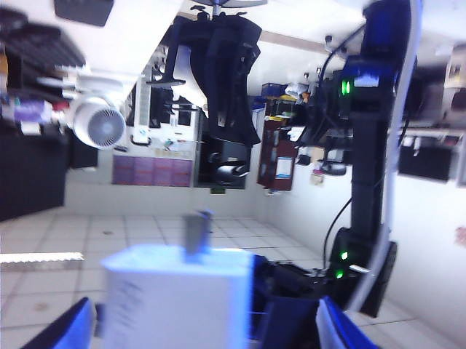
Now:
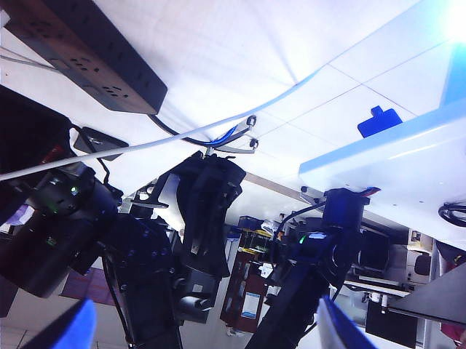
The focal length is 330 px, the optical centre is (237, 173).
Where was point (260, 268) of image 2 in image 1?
[289, 133]
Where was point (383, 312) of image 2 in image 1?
[415, 154]
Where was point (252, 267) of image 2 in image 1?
[281, 133]
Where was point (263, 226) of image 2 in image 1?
[288, 90]
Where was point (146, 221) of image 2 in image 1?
moved
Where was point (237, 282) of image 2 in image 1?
[268, 149]
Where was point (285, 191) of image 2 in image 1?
[308, 46]
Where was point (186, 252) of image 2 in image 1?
[214, 125]
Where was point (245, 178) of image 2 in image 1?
[260, 37]
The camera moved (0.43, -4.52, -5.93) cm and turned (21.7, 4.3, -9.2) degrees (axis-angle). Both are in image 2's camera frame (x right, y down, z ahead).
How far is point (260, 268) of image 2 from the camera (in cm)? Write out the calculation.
Match in image 1: (289, 133)
Lens distortion: small
Without the rotation = (289, 133) rotated by (-21.7, -4.3, 9.2) degrees = (260, 267)
Parallax in y = 267 - 268 = -1 px, too small to triangulate
Estimated depth ≈ 566.2 cm
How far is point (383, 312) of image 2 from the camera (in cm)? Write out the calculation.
Match in image 1: (415, 154)
Lens distortion: small
Without the rotation = (415, 154) rotated by (-21.7, -4.3, 9.2) degrees = (385, 309)
Parallax in y = 309 - 312 = -3 px, too small to triangulate
Estimated depth ≈ 371.8 cm
